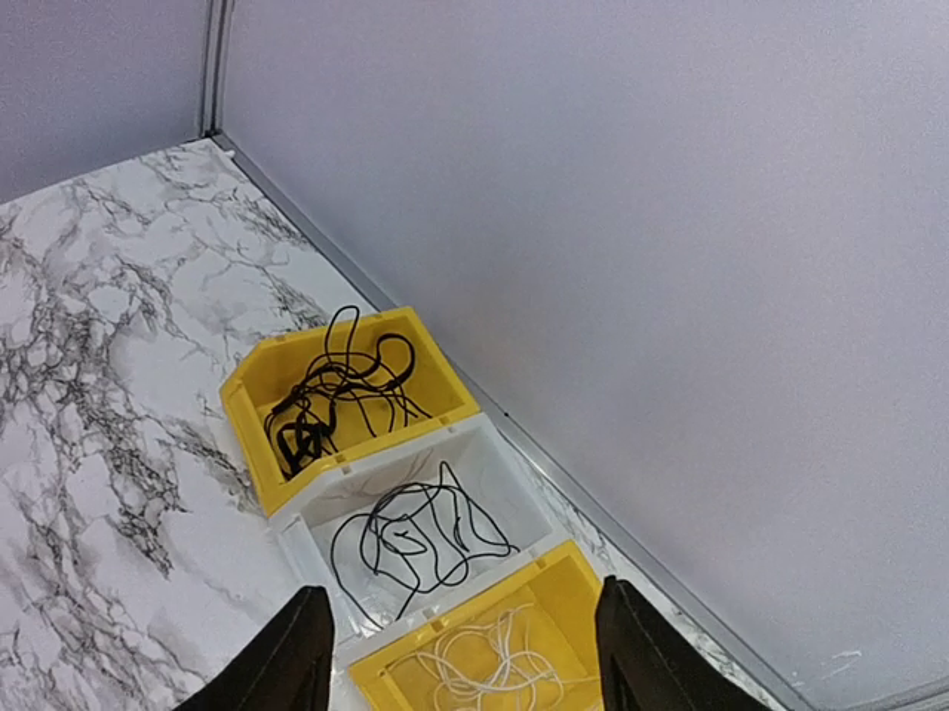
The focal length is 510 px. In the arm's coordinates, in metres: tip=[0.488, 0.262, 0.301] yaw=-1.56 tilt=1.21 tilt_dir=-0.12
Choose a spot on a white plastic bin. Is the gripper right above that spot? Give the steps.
White plastic bin: at (490, 473)
Spot straight below the gripper: (333, 689)
Gap right in the image ~ 0.103 m
Gap up in the image ~ 0.171 m
Image right, in the arm's axes = (cos(yaw), sin(yaw)) = (cos(-1.56), sin(-1.56)) = (0.011, -1.000)
Image up, in the arm's axes = (-sin(yaw), cos(yaw)) = (1.000, 0.011)
Move = gap right * image right + gap up * image up = 0.103 * (0.011, -1.000) + 0.171 * (1.000, 0.011) = (0.172, -0.101) m
New position = tip + move = (0.488, 0.262) + (0.172, -0.101) = (0.660, 0.161) m
Length of the move = sqrt(0.172**2 + (-0.101)**2) = 0.199 m
Lined up (within 0.02 m)? 0.199 >= 0.02, so no
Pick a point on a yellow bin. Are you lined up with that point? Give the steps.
Yellow bin: at (272, 369)
Spot straight below the gripper: (333, 689)
Gap right in the image ~ -0.082 m
Gap up in the image ~ 0.235 m
Image right, in the arm's axes = (cos(yaw), sin(yaw)) = (cos(-1.56), sin(-1.56)) = (0.011, -1.000)
Image up, in the arm's axes = (-sin(yaw), cos(yaw)) = (1.000, 0.011)
Move = gap right * image right + gap up * image up = -0.082 * (0.011, -1.000) + 0.235 * (1.000, 0.011) = (0.234, 0.085) m
New position = tip + move = (0.488, 0.262) + (0.234, 0.085) = (0.722, 0.347) m
Length of the move = sqrt(0.234**2 + 0.085**2) = 0.249 m
Lined up (within 0.02 m)? 0.249 >= 0.02, so no
